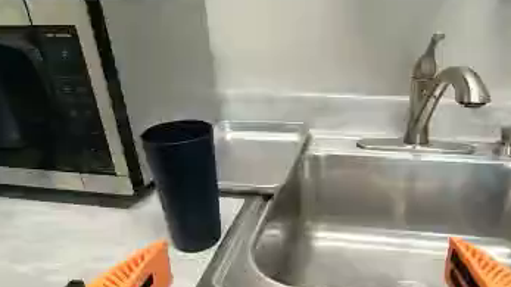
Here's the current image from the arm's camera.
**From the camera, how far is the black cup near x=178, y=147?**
I'd estimate 0.41 m.

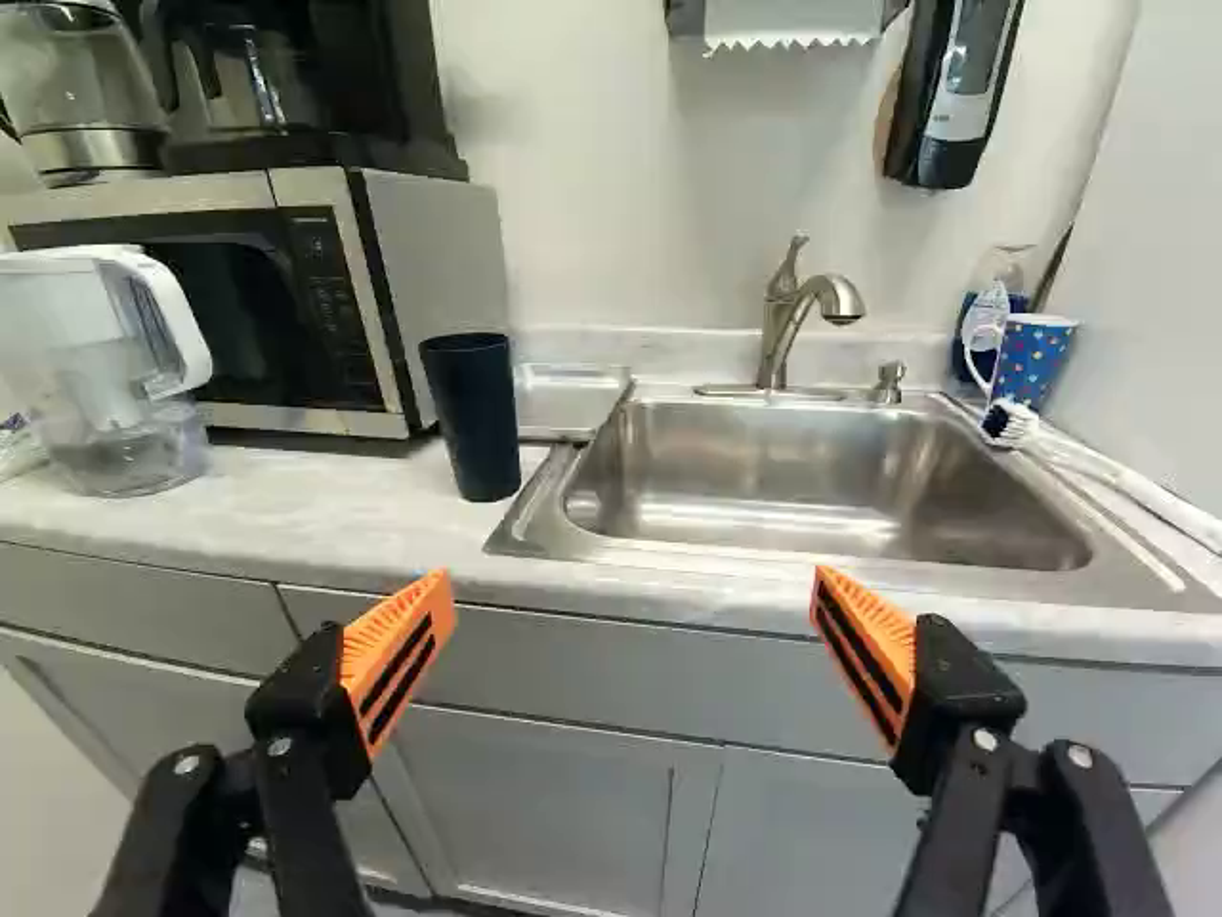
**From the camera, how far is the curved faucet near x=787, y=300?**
I'd estimate 0.71 m.

